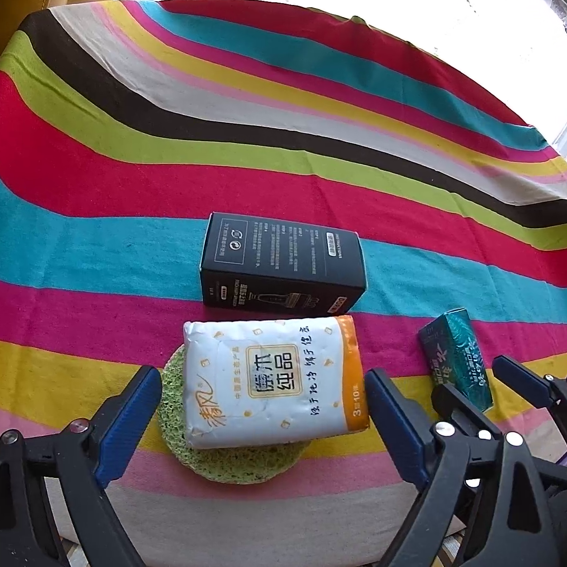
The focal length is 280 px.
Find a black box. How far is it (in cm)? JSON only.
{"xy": [281, 261], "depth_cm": 13.3}
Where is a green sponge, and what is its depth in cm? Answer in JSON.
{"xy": [220, 467], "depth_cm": 10.7}
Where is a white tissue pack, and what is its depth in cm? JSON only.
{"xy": [273, 381], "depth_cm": 10.0}
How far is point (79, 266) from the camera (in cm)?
15.9
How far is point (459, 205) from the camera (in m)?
0.26
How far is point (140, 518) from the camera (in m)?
0.10
